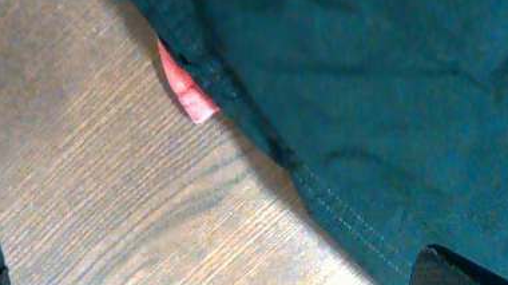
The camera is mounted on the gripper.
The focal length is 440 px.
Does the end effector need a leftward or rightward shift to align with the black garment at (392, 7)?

Right

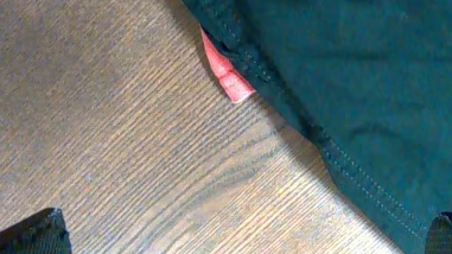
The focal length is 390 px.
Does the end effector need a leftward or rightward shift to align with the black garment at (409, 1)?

Right

